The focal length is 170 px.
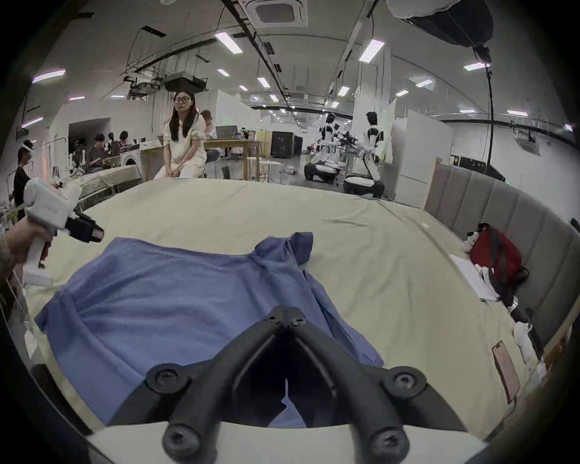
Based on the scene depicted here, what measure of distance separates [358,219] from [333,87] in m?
8.025

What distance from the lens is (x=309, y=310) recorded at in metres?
0.222

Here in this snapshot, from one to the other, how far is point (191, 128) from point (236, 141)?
515 millimetres

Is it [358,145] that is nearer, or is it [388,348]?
[388,348]

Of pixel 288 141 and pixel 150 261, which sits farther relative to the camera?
pixel 288 141

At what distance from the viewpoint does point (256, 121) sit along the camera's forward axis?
6.803 metres

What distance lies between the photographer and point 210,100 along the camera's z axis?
16.015ft

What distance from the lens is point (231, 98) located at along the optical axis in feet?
17.943

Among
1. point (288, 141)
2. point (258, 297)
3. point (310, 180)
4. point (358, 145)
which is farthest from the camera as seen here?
point (288, 141)

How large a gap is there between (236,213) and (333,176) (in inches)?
130.45

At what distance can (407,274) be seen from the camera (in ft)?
1.149

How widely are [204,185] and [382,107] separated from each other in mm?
6056

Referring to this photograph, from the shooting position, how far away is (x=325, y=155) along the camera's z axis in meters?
3.481

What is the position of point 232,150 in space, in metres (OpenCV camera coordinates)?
(-2.179, -3.101, 5.845)

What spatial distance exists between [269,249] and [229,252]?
11.5 centimetres

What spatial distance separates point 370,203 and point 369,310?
72.6 centimetres

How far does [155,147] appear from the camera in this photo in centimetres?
163.1

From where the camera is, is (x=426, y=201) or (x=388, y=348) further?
(x=426, y=201)

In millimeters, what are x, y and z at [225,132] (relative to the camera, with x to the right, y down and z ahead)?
(-805, -1239, 1820)

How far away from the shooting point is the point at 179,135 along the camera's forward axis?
1.139m

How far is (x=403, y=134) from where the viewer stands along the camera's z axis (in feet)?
7.580

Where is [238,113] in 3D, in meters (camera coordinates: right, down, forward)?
(-2.244, -5.153, 6.127)

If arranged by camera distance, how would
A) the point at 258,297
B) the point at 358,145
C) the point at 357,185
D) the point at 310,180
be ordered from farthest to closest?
the point at 310,180 → the point at 357,185 → the point at 358,145 → the point at 258,297
